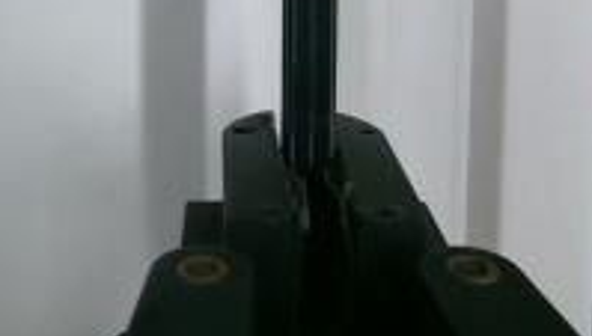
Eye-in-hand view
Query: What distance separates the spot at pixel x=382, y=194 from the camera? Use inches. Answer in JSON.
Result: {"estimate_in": 3.4}
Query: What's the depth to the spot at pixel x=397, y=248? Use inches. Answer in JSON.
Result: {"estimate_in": 3.2}
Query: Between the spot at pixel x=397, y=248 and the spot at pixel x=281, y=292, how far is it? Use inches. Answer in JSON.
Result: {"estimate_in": 0.6}
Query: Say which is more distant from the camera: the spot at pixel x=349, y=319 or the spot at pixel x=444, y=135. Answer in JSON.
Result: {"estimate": "spot at pixel x=444, y=135"}
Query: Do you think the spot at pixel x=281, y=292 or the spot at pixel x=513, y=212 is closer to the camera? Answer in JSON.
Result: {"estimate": "spot at pixel x=281, y=292"}
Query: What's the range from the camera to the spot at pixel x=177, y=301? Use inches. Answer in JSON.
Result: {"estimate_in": 2.6}
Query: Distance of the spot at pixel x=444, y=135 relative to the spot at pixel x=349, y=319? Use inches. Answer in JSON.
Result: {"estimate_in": 5.4}
